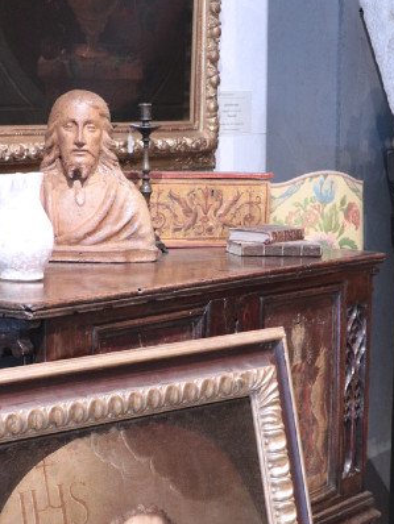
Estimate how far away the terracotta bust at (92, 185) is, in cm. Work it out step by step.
Endpoints: (76, 90), (106, 262)
True span ≈ 36.7 cm
Span in the image = sqrt((106 - 76)^2 + (262 - 90)^2) = 175 px
Focal length ≈ 1470 px
Distance from the camera = focal length * true span / span in the image = 1470 * 36.7 / 175 = 308.3 cm
